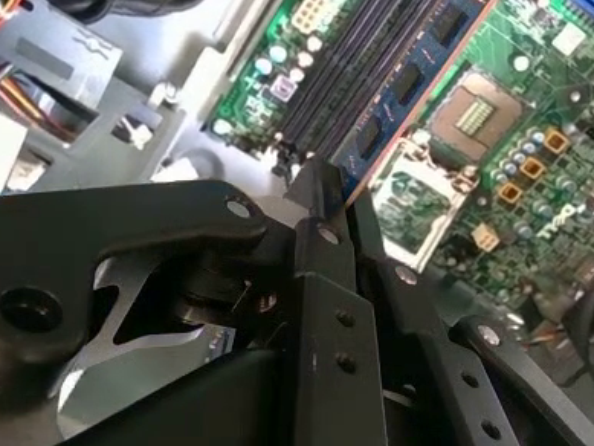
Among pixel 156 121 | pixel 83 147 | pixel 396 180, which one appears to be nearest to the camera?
pixel 83 147

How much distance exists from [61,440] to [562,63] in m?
0.309

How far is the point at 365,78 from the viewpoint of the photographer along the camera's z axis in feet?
1.018

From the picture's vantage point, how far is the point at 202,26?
31.8cm

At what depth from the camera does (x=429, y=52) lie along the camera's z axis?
14.0 cm

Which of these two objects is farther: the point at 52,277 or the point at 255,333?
the point at 255,333

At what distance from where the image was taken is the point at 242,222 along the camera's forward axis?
109 mm

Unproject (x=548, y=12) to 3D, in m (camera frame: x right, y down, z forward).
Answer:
(0.125, -0.104, 0.295)

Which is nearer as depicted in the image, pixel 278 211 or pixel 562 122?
pixel 278 211

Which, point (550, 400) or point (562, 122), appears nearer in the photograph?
point (550, 400)

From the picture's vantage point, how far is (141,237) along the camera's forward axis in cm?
9.1

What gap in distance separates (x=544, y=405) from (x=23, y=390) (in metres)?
0.081

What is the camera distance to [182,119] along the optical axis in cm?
32.9

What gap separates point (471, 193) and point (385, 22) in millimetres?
111

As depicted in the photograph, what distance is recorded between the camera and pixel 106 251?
8.5 cm

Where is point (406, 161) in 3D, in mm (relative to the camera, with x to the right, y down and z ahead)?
(60, -34, 331)

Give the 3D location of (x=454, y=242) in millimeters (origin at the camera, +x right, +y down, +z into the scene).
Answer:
(94, 11, 360)

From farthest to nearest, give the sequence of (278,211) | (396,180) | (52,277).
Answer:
(396,180) > (278,211) > (52,277)

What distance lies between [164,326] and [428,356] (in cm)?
4.6

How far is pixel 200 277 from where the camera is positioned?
108 mm

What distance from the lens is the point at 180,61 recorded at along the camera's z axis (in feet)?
1.072

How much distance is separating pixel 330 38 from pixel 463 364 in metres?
0.235
